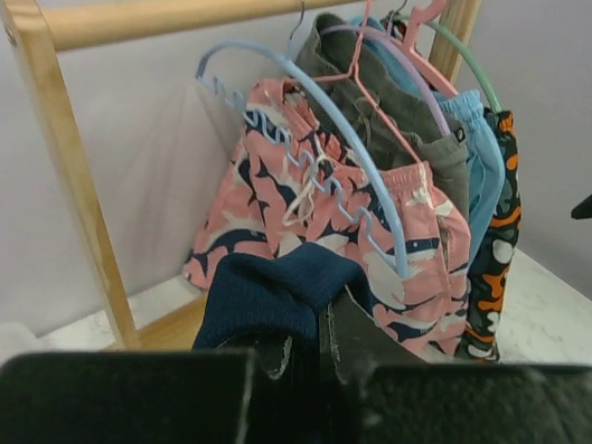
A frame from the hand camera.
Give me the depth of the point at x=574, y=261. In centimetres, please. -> That's 92.2 cm.
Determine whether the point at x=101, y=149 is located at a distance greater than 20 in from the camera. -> yes
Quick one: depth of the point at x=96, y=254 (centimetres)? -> 40.0 cm or so.
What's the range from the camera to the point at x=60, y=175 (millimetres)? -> The point at x=60, y=175 sits about 353 mm away.
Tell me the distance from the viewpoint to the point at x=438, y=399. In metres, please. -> It's about 0.032 m away.
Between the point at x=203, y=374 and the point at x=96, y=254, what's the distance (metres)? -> The distance is about 0.404 m.
